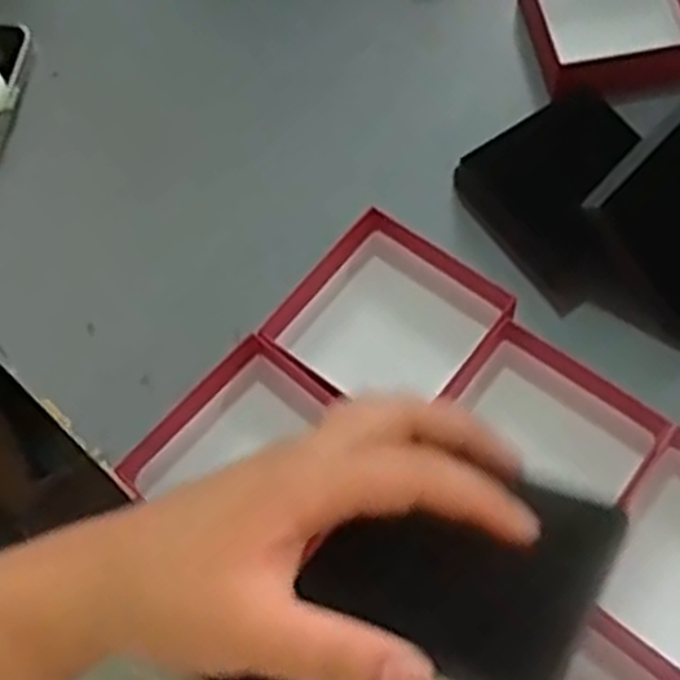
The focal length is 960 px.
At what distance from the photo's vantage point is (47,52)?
58.7cm

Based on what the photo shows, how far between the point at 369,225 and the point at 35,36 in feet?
0.853

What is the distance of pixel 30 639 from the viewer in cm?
31.6

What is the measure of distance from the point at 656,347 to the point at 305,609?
25.4 cm

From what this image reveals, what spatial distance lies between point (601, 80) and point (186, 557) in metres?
0.348

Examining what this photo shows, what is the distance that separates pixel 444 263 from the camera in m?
0.489

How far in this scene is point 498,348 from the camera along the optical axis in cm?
45.3

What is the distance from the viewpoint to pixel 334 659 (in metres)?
0.282

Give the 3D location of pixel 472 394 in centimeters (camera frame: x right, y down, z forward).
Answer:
(6.3, 2.6, 45.9)

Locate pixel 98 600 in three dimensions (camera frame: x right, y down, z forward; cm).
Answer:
(-7.6, 8.2, 31.5)

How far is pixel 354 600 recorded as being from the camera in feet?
0.956

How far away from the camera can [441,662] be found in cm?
28.0

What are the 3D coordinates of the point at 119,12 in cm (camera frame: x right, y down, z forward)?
(-14.0, -20.9, 60.4)

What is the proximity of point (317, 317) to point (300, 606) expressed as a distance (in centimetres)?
21.7

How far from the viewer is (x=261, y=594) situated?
11.49 inches

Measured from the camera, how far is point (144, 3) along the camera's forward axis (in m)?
0.608
